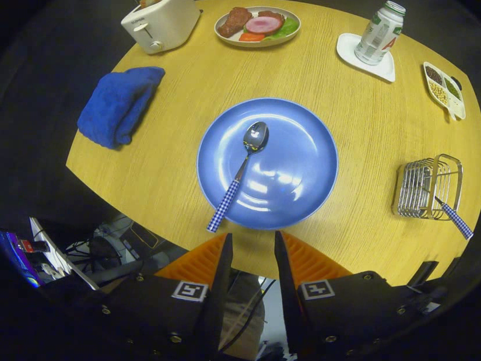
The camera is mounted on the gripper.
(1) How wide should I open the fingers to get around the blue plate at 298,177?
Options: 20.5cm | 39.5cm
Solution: 20.5cm
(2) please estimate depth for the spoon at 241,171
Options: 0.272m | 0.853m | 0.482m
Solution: 0.272m
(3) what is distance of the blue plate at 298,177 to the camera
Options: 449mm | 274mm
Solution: 274mm
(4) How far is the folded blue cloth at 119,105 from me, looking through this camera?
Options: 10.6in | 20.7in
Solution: 10.6in
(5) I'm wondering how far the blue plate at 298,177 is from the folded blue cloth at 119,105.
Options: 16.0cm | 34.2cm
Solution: 34.2cm
